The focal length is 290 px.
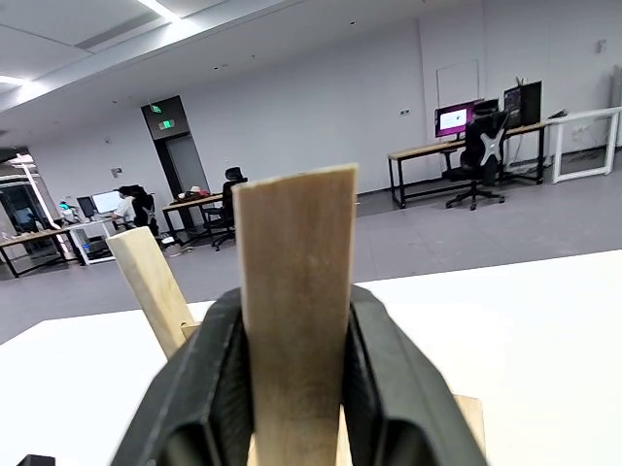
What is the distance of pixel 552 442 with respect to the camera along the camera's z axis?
23.8cm

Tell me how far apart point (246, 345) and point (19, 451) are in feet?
1.605

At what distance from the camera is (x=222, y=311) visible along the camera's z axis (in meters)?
0.074

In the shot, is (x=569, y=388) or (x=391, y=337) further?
(x=569, y=388)

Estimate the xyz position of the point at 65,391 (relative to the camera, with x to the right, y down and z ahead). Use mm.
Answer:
(-368, 203, 449)

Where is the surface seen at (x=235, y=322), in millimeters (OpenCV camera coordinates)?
(-17, 15, 71)

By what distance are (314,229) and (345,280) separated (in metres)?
0.013

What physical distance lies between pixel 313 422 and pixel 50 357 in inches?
27.76

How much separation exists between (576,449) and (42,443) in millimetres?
564

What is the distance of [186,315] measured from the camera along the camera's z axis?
0.272 metres

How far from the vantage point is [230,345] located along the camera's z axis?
2.56 inches

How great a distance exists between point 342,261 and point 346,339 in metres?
0.019

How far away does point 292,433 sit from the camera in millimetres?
78

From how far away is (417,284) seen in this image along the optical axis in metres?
0.502

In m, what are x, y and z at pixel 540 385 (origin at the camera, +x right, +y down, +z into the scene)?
(0.230, 0.123, 0.287)

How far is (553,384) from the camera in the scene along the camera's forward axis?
28.4cm

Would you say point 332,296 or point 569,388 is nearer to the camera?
point 332,296

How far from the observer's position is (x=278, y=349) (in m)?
0.070

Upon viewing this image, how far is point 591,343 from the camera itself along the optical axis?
0.316m

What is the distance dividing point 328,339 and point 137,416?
4.0 cm
